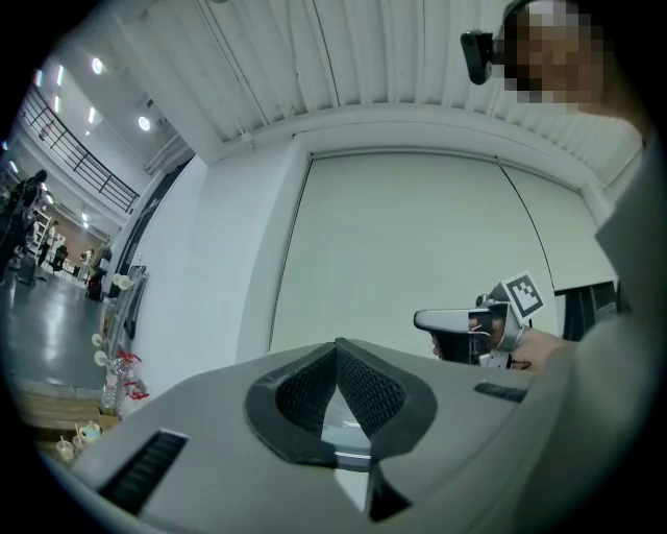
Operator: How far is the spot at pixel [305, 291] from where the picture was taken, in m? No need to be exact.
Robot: 0.75 metres
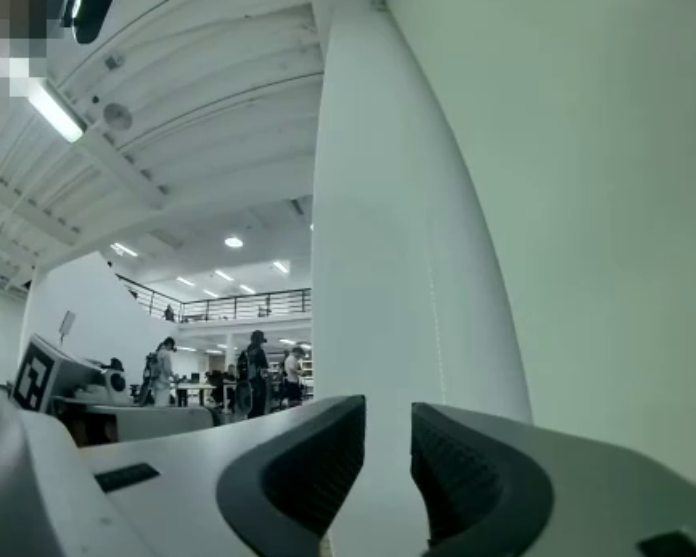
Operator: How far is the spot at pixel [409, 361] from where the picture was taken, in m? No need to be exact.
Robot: 0.24 metres
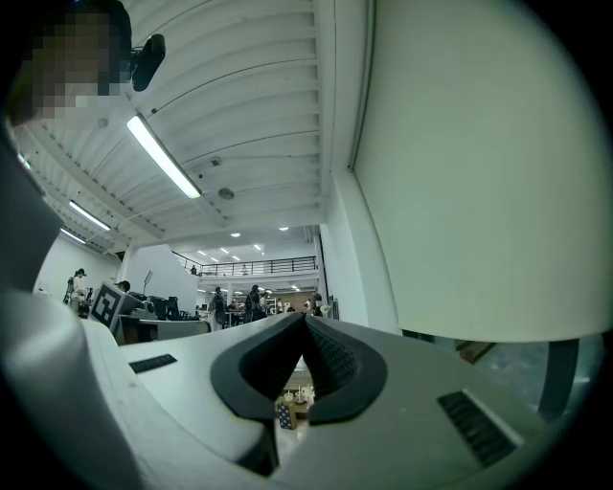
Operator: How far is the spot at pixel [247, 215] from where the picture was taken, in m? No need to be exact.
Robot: 2.37 metres
